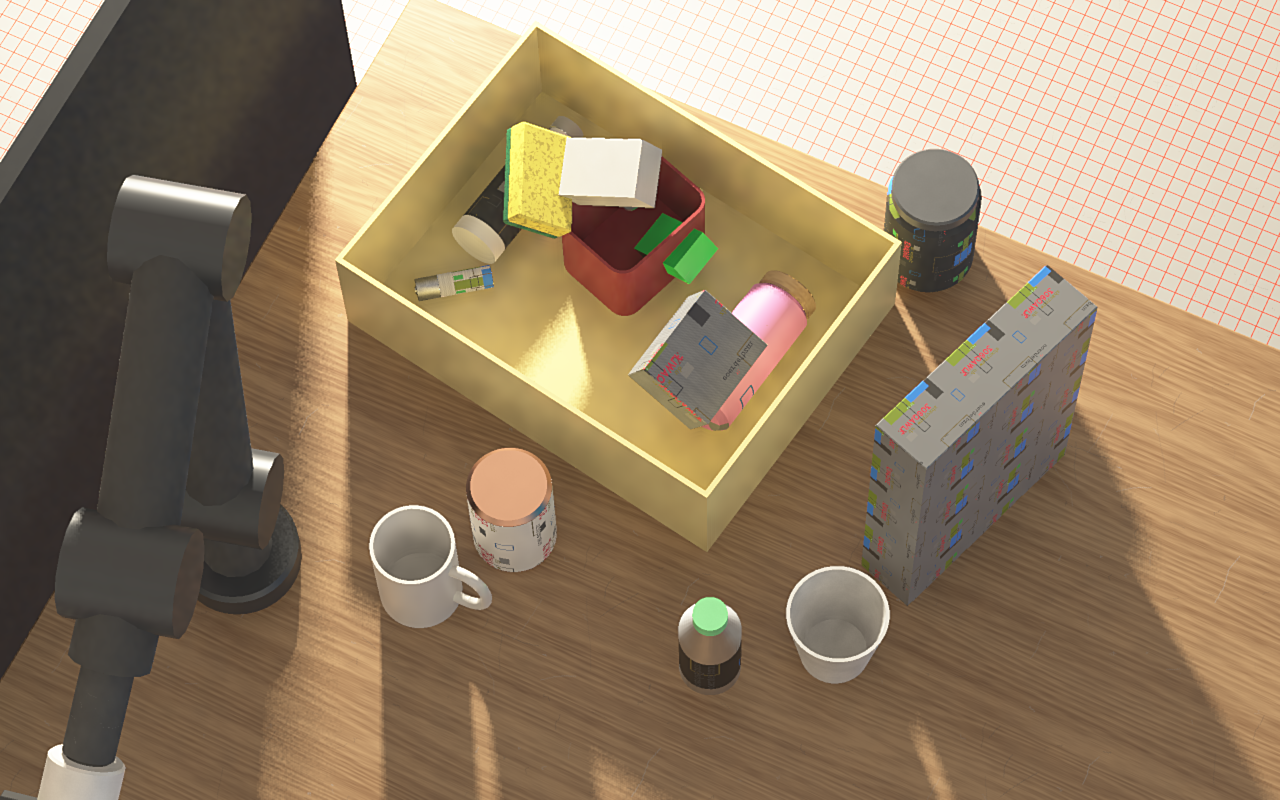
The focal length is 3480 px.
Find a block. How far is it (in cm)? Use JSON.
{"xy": [610, 172], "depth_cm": 308.0}
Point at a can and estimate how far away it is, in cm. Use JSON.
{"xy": [511, 509], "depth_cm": 297.4}
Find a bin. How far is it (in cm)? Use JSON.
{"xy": [617, 236], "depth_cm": 320.2}
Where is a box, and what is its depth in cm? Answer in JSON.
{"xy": [975, 434], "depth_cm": 282.3}
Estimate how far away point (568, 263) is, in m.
3.171
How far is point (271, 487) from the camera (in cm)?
293.1
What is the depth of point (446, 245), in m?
3.205
